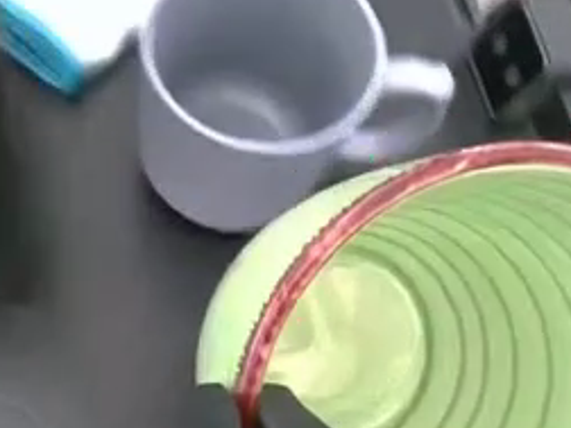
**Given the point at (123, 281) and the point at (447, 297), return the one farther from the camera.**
point at (123, 281)

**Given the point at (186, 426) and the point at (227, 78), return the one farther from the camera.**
point at (227, 78)

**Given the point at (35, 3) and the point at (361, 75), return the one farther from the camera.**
point at (35, 3)

